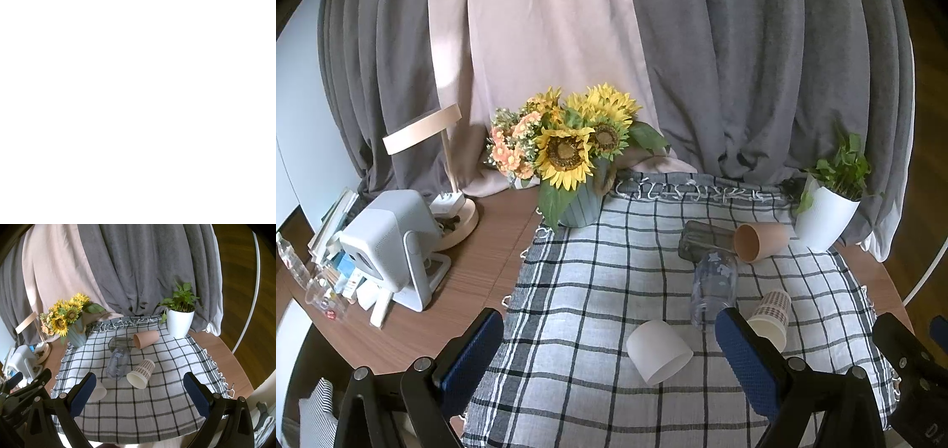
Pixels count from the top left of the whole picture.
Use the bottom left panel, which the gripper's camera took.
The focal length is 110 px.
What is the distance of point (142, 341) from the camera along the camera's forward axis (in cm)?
44.7

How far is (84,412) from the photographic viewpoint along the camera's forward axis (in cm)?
27.0

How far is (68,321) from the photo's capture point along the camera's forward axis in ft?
1.18

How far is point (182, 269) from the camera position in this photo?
0.40m

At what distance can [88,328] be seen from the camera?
61.3 centimetres

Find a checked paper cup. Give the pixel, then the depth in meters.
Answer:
(141, 375), 0.312 meters

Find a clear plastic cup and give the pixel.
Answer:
(118,361)

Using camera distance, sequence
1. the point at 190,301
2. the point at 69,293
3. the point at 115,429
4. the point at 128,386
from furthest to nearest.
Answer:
the point at 69,293, the point at 190,301, the point at 128,386, the point at 115,429

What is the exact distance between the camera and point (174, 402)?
11.45 inches

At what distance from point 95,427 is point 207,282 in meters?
0.72

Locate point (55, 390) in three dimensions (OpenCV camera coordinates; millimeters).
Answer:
(-374, 215, 323)

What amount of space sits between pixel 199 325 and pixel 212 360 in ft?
0.74

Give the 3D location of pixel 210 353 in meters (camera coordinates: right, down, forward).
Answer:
(0.350, 0.052, 0.432)

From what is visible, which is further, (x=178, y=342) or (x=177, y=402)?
(x=178, y=342)

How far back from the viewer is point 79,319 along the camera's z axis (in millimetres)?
450

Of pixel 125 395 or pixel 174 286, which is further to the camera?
pixel 174 286

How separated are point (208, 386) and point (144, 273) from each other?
55.0cm

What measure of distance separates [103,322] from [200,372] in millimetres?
592

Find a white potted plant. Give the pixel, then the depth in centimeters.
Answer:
(179,320), 45.0 centimeters

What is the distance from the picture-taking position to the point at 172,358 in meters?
0.43

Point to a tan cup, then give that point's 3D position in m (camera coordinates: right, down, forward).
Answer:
[146, 338], at (0.029, -0.015, 0.458)

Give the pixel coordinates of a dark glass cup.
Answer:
(120, 343)
